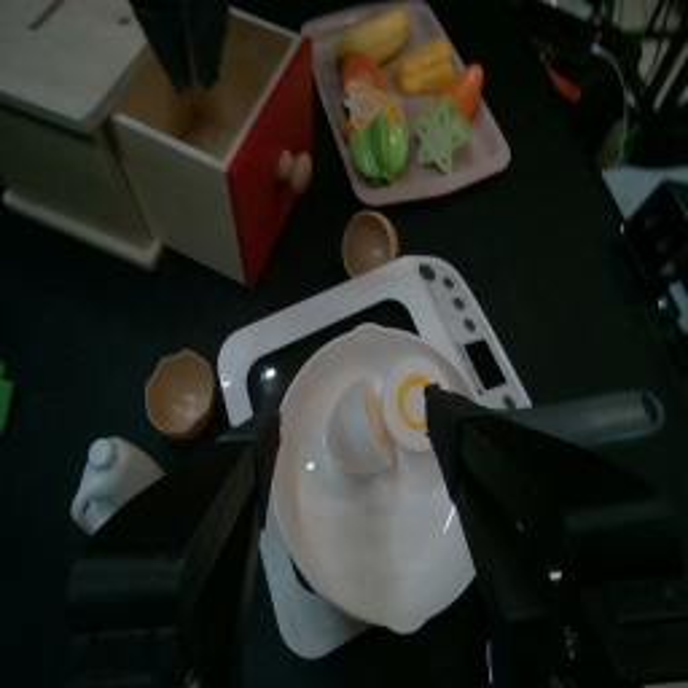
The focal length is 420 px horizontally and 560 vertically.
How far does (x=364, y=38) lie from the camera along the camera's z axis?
427 millimetres

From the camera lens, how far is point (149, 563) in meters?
0.07

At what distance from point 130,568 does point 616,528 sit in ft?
0.27

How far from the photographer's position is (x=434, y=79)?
0.42 metres

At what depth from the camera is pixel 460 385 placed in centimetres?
23.8

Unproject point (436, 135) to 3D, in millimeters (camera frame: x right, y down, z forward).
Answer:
(81, -140, 371)

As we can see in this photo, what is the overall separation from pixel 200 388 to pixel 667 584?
0.846 ft

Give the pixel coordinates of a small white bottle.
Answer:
(111, 482)

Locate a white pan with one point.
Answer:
[369, 530]

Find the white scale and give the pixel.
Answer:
(463, 326)

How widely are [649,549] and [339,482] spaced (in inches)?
6.65

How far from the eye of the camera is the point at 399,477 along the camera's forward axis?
9.20 inches

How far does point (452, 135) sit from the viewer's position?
36.8cm

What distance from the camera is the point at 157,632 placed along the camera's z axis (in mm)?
69

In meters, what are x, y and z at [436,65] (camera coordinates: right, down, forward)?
(0.092, -0.212, 0.421)

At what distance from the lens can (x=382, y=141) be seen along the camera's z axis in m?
0.35
